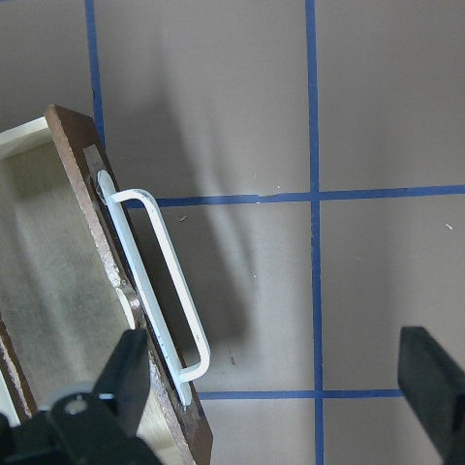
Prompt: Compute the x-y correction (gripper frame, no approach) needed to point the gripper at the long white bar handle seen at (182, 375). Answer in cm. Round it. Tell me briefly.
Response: Move the gripper 7cm to the left and 13cm down.

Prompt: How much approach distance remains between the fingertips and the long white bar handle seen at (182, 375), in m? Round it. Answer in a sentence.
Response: The fingertips would come level with the long white bar handle seen at (182, 375) after a forward move of 0.20m.

